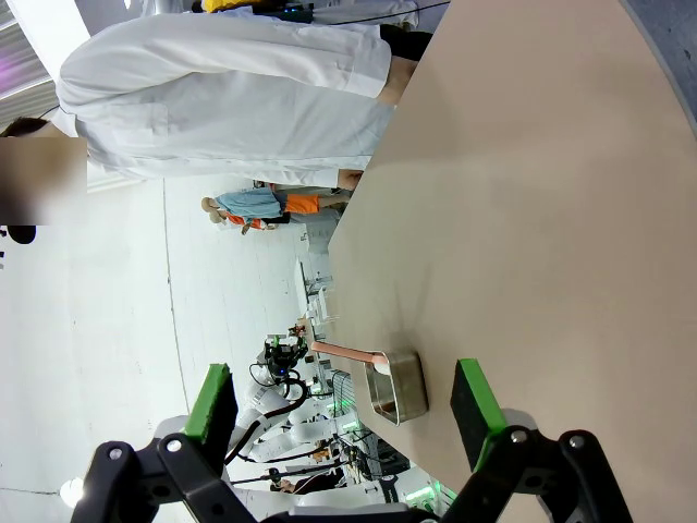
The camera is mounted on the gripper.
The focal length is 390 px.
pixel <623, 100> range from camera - 19.2 centimetres
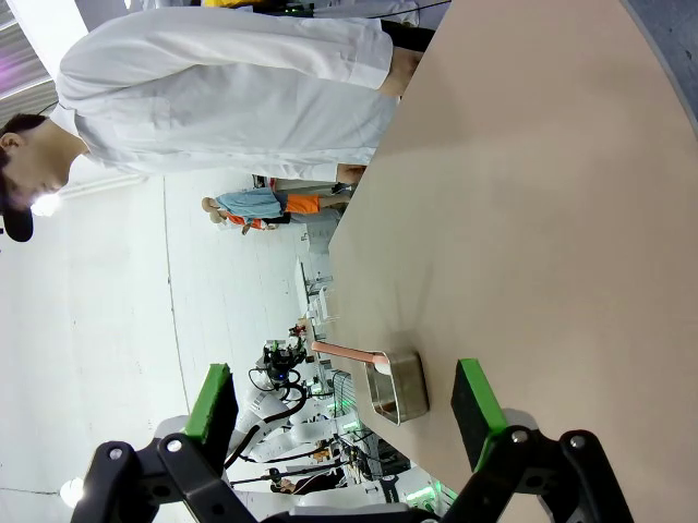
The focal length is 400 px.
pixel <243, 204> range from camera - 423.4 centimetres
